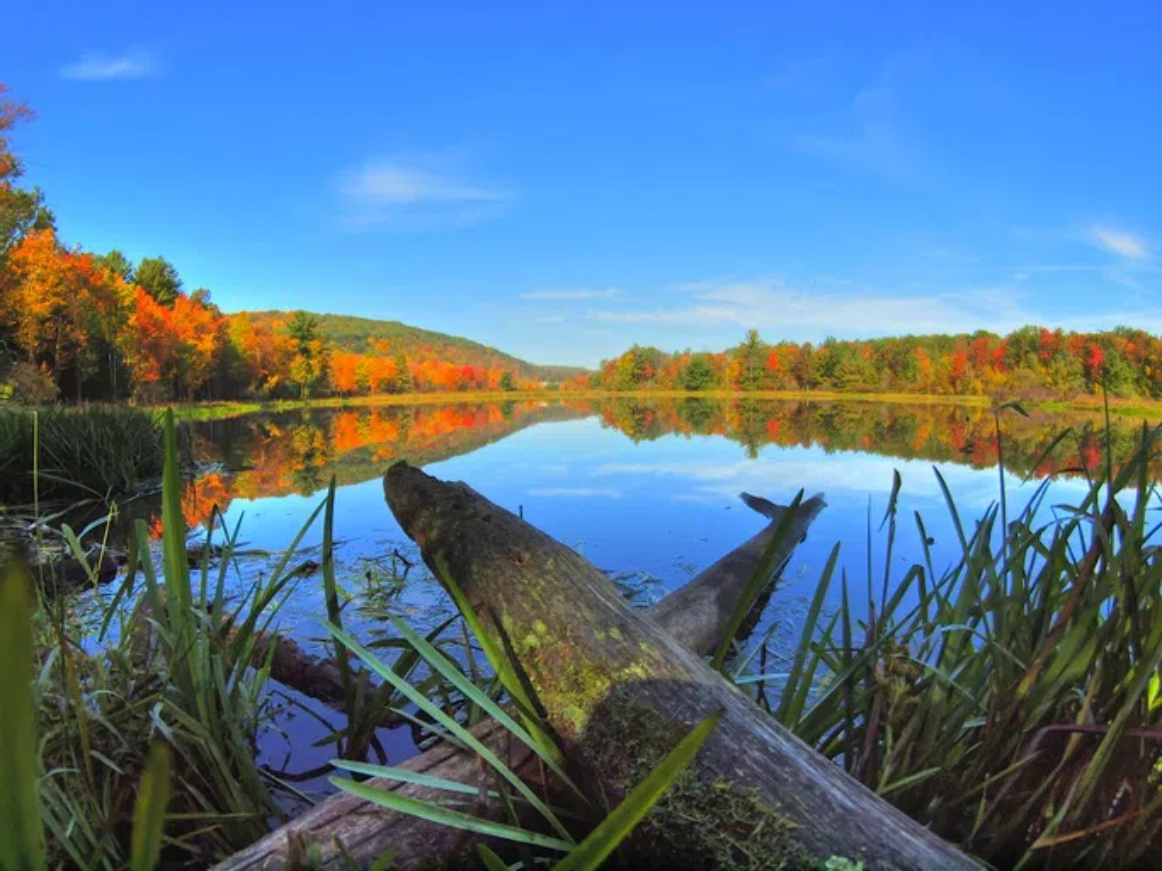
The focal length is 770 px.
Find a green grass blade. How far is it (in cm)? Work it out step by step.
Location: (448, 725)
Edge pixels: (324, 623), (570, 836)
Size in the image = sqrt((570 - 324)^2 + (836 - 623)^2) = 325 px
Real size: about 38.0 cm
Distance = focal length * real size / size in the image = 770 * 38.0 / 325 = 90.0 cm
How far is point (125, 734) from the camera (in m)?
1.019
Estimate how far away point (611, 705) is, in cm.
91.4
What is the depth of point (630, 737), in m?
0.906
